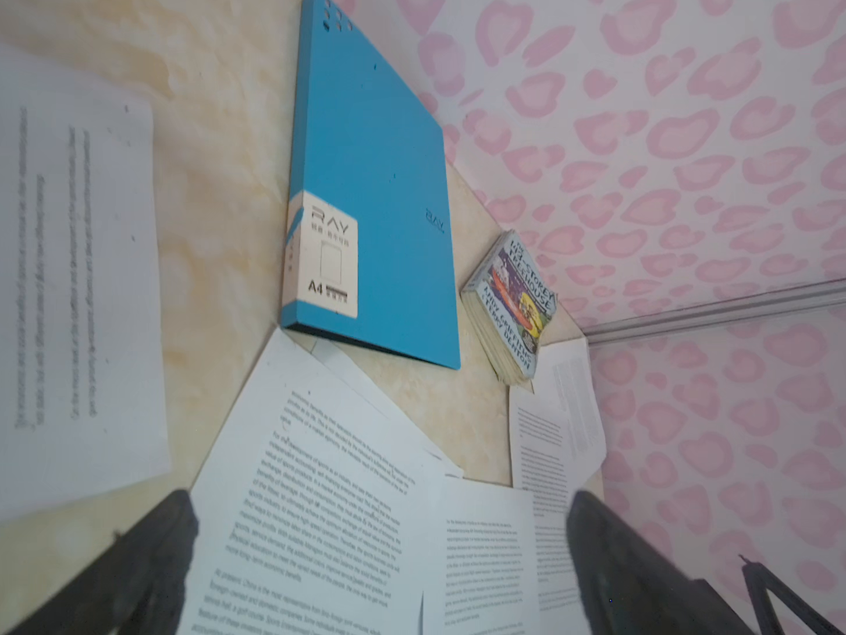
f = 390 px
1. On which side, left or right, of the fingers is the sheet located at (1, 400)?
left
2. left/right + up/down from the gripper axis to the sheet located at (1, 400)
left 0.155 m and down 0.024 m
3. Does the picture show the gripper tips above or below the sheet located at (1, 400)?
below
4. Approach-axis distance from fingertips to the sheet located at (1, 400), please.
0.067 m
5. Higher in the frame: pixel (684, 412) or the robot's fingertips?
pixel (684, 412)
